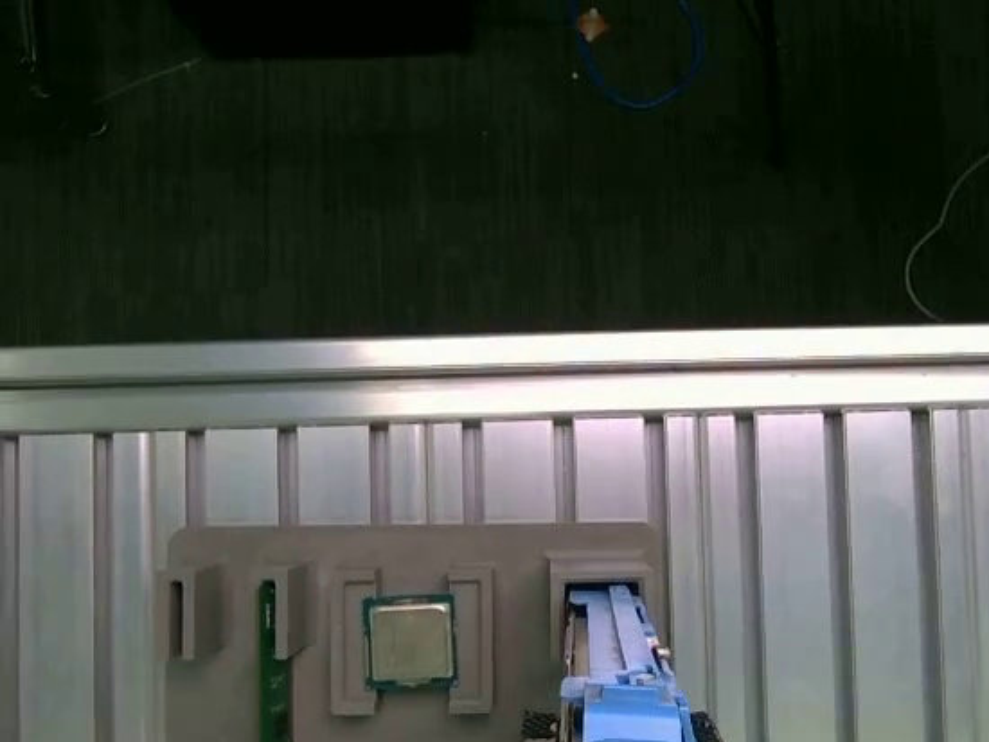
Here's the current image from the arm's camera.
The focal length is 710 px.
<question>gripper aperture needed for the processor chip located at (410,640)? Round it.</question>
<answer>0.04m</answer>
<question>Which one is deeper in the image, the green memory stick located at (276,717) or the disk located at (623,703)?</question>
<answer>The green memory stick</answer>
<question>Compute the depth of the grey fixture located at (236,550) in camera coordinates. Round it.</question>
<answer>0.29m</answer>
